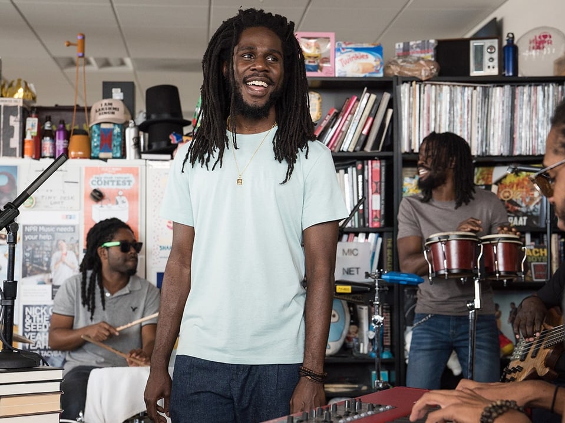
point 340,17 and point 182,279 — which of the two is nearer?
point 182,279

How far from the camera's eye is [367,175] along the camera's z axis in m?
3.93

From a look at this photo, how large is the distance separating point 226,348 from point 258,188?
402 mm

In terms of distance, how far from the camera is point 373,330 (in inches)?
141

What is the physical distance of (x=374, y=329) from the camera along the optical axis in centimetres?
336

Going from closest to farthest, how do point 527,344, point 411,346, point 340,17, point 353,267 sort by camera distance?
point 527,344 < point 411,346 < point 353,267 < point 340,17

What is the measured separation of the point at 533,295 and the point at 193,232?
1.54 metres

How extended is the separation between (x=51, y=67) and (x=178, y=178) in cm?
546

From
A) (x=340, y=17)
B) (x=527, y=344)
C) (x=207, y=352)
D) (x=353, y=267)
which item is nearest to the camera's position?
(x=207, y=352)

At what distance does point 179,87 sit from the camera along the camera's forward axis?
7.53 meters

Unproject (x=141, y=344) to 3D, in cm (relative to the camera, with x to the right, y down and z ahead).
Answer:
(-73, 69, 363)

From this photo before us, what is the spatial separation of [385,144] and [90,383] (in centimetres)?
208

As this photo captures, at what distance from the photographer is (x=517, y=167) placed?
10.3ft

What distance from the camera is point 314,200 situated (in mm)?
1756

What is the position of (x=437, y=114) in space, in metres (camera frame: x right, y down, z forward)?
(0.87, -0.54, 3.90)

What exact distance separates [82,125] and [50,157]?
44 centimetres

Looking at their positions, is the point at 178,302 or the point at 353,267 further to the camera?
the point at 353,267

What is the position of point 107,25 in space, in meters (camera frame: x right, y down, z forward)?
(-1.40, -1.50, 5.59)

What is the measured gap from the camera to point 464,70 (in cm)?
407

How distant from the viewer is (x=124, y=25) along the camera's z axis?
5614 mm

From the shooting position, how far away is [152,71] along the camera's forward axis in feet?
23.0

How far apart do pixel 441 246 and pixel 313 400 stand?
4.87 feet

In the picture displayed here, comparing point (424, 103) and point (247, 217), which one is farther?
point (424, 103)
